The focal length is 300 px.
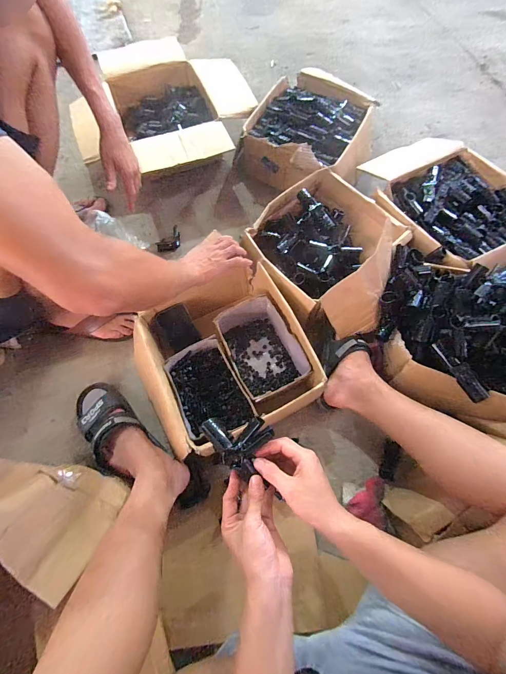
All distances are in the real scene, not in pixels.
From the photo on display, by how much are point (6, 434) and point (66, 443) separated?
0.409ft

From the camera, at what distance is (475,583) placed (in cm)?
34.8

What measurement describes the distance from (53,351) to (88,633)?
0.600 m

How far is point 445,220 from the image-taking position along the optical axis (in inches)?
30.28

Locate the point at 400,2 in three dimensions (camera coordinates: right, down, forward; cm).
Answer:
(67.9, -154.7, 138.5)

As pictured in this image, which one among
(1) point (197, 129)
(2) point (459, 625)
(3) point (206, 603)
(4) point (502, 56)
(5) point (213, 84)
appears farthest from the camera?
(4) point (502, 56)

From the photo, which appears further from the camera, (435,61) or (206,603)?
(435,61)

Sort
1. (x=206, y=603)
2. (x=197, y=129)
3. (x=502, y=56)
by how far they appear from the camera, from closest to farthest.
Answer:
1. (x=206, y=603)
2. (x=197, y=129)
3. (x=502, y=56)

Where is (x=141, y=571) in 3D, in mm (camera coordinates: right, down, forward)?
(-154, 323, 414)

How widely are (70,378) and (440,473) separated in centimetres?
81.8

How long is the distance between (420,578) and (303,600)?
288 millimetres

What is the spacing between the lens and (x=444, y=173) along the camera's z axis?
2.739 ft

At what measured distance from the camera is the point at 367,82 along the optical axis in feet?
3.892

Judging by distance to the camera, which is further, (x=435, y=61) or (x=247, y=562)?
(x=435, y=61)

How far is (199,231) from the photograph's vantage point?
90.1 centimetres

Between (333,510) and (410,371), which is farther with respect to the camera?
(410,371)

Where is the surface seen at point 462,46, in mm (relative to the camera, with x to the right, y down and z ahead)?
(886, -1229, 1268)

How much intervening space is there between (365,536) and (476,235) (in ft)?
2.439

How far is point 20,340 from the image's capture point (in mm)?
737

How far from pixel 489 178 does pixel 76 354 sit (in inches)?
46.83

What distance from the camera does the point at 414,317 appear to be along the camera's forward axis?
616 millimetres

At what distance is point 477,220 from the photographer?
78.0cm

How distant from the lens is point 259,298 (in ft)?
2.265
